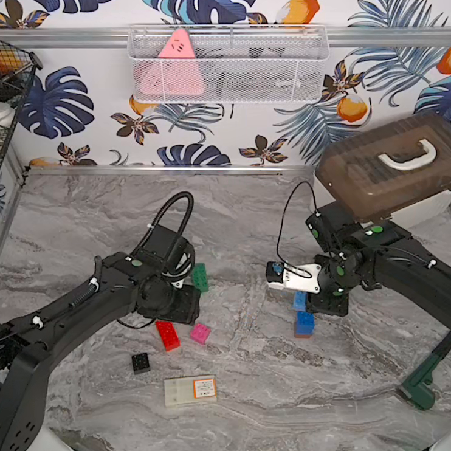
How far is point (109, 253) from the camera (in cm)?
107.4
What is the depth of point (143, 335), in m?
0.944
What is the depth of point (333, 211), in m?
0.708
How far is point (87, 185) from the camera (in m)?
1.212
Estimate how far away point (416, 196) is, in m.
1.012
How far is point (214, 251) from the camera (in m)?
1.077
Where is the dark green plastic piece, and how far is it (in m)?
(417, 387), 0.857 m
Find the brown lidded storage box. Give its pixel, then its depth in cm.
(374, 172), 94.4 cm
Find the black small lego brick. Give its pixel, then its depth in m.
(141, 362), 0.885 m
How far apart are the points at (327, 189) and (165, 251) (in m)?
0.467
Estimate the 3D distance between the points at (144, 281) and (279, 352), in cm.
41.0
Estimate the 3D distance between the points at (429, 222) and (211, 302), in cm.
58.3
